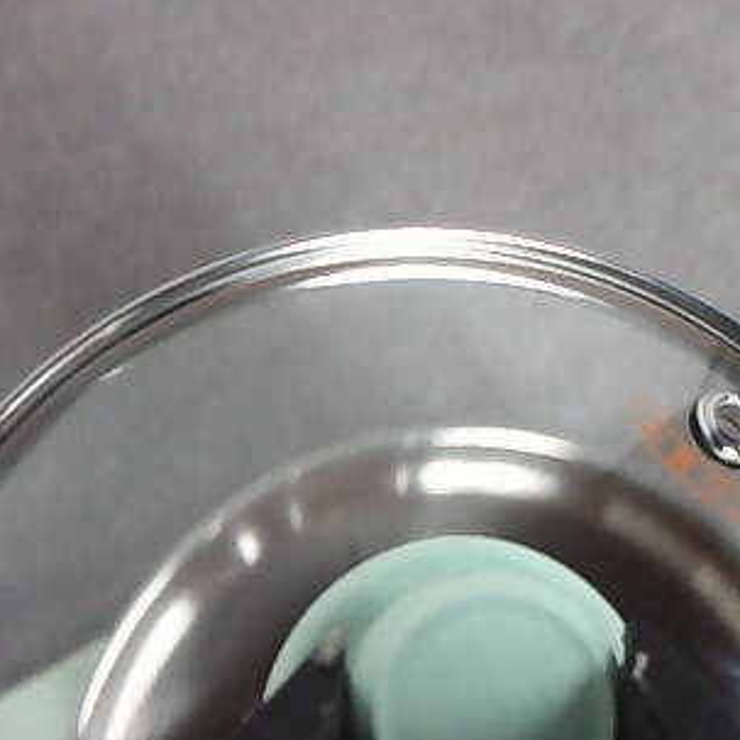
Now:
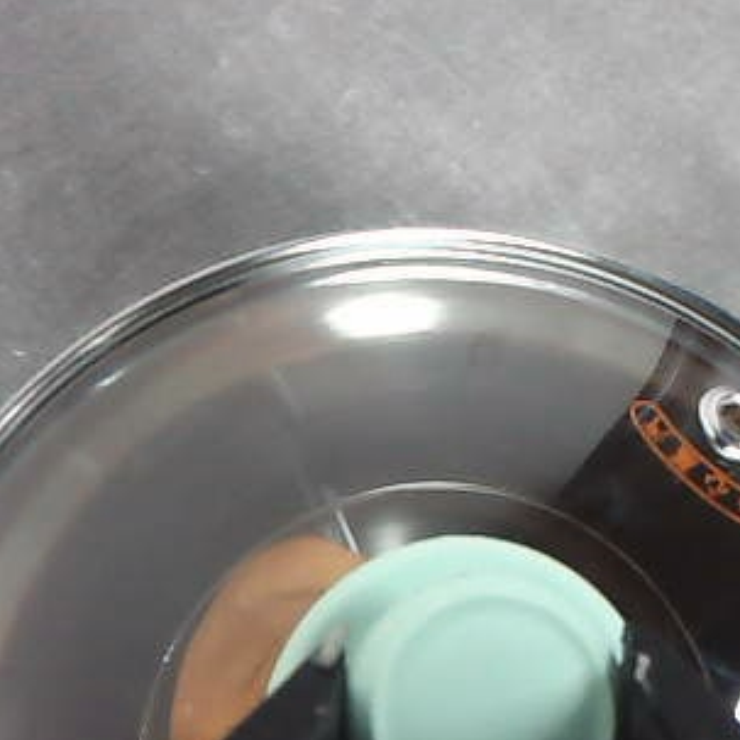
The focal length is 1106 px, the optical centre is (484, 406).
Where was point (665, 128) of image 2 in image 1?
hidden
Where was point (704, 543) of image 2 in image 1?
moved
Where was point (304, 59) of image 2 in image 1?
hidden
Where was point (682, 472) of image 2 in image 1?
moved
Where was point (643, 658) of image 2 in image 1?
on the gripper
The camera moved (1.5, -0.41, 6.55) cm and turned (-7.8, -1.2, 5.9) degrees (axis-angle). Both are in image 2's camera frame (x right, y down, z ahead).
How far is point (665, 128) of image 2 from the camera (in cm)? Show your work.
Match in image 1: hidden, so can't triangulate
Depth by eye ~ 36.6 cm
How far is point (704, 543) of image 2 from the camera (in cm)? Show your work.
Match in image 1: it moved, so can't triangulate
Depth by eye ~ 17.6 cm
